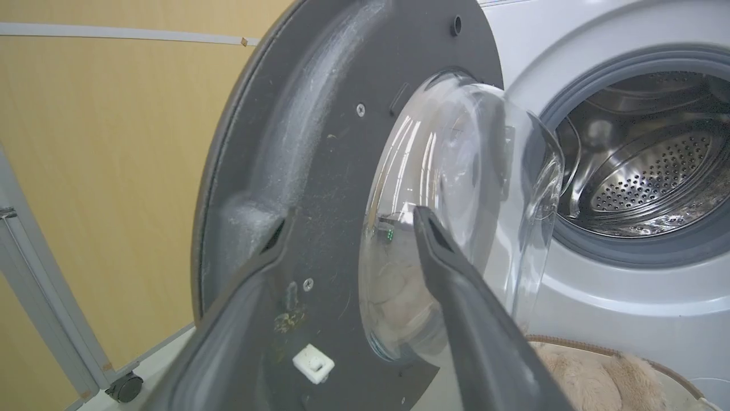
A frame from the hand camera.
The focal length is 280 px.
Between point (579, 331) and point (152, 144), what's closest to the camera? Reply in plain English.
Point (579, 331).
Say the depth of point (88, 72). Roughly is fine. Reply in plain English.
About 46 cm.
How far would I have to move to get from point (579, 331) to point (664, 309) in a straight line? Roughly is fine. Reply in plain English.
Just about 14 cm.
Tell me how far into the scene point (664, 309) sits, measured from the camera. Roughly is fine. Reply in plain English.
Estimated at 43 cm.
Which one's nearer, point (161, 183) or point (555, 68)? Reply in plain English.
Point (555, 68), by the look of it.
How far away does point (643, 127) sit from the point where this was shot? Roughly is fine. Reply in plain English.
64 cm.
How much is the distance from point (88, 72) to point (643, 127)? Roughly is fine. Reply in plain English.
Best guess: 118 cm.
